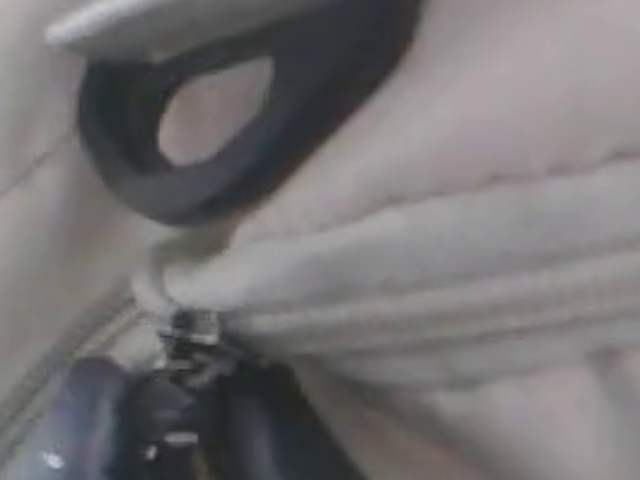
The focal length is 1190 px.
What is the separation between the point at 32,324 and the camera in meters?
0.138

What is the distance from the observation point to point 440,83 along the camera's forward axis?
113 millimetres

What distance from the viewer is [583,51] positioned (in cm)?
10.9

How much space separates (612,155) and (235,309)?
4.0cm

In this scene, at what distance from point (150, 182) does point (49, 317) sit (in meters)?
0.024

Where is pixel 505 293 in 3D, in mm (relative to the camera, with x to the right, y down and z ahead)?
(17, 5, 118)

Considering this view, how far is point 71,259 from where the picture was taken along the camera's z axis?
13.6cm

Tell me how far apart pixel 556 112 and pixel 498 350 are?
2.6 cm

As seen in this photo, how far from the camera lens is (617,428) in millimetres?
122

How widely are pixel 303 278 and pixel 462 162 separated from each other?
0.77 inches

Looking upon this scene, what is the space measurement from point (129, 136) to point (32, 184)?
15 millimetres

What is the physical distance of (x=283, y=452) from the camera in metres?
0.098

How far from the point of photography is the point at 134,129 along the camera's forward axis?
126 mm

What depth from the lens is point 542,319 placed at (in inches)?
4.71

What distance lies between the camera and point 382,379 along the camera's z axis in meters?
0.127

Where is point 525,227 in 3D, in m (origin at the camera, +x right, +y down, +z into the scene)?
(0.019, -0.001, 0.115)

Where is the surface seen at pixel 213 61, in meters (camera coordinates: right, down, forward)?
(-0.011, -0.018, 0.122)
